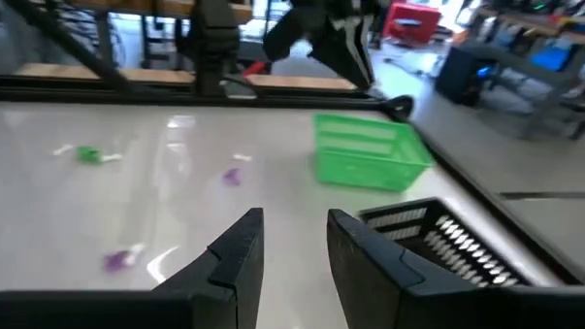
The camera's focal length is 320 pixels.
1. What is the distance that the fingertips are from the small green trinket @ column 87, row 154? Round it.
approx 15 inches
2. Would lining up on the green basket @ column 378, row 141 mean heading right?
yes
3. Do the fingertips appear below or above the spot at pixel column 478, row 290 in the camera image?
above
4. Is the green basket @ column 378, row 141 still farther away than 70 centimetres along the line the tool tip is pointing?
no
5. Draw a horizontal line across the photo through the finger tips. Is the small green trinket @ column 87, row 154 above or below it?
above
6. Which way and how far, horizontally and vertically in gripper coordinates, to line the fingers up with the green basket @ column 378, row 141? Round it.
6 inches to the right and 3 inches down
